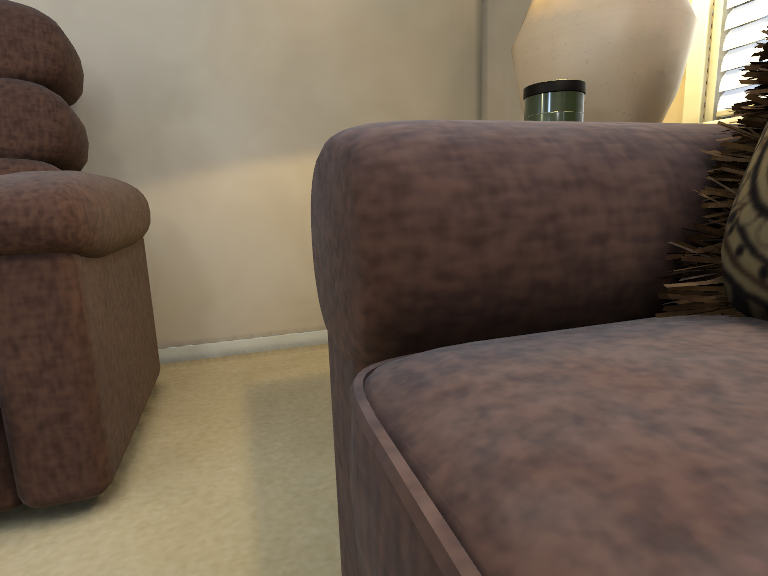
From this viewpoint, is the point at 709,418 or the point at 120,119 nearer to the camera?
the point at 709,418

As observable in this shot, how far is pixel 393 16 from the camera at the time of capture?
180.7cm

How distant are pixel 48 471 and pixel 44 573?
17.5 centimetres

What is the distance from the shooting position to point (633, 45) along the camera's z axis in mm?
715

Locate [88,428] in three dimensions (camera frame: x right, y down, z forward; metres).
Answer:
(-0.550, 0.262, 0.879)

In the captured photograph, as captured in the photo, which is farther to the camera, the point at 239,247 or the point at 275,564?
the point at 239,247

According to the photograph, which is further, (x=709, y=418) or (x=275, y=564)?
(x=275, y=564)

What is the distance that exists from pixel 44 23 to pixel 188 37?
0.48 meters

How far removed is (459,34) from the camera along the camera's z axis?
189.6 cm

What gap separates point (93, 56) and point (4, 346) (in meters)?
1.17

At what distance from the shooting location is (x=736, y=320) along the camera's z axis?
0.29 m

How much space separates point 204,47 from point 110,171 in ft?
1.76

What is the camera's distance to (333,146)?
34.8cm

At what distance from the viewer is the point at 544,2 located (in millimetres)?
779

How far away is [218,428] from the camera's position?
4.060ft

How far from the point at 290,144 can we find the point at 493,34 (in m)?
0.90

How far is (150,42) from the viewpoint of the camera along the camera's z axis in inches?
62.37

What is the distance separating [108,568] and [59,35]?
1.28 meters

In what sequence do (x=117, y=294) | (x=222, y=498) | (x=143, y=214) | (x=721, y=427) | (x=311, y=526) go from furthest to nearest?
(x=143, y=214)
(x=117, y=294)
(x=222, y=498)
(x=311, y=526)
(x=721, y=427)

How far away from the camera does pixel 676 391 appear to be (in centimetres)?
18.9

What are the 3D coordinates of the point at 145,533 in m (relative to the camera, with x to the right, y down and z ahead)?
(-0.429, 0.442, 0.850)

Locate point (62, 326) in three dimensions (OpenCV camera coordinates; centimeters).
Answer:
(-56.9, 6.8, 83.5)

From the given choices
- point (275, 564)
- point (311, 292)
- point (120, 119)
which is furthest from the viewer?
point (311, 292)
